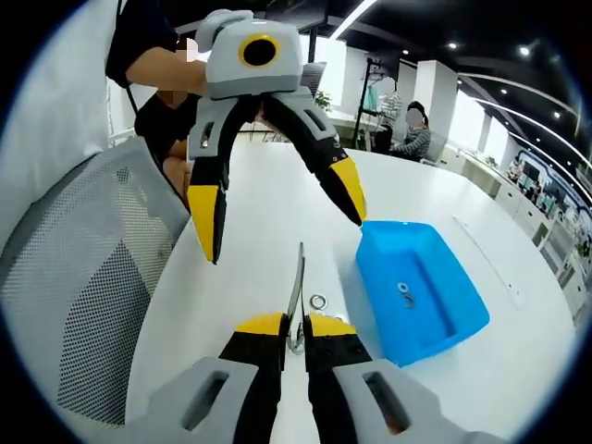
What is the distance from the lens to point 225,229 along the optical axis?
0.883ft

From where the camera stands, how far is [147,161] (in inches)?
8.28

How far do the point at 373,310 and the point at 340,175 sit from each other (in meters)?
0.146

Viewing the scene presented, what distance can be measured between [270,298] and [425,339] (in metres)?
0.176

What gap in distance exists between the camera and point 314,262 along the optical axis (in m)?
0.237

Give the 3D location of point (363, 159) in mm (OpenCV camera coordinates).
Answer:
(231, -228, 619)

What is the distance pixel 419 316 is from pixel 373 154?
667 mm

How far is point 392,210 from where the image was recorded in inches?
14.14

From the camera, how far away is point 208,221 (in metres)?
0.109

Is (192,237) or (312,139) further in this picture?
(192,237)

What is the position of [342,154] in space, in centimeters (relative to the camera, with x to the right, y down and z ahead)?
(3.4, -5.3, 13.7)

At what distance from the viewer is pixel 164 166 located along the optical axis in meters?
0.680

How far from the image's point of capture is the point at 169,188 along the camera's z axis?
254 millimetres

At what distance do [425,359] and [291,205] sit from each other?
0.302 m

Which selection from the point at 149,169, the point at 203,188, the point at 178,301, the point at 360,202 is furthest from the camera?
the point at 149,169

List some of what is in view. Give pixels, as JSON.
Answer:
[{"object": "tweezers", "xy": [298, 277]}]

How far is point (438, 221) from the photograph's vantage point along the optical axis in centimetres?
34.7
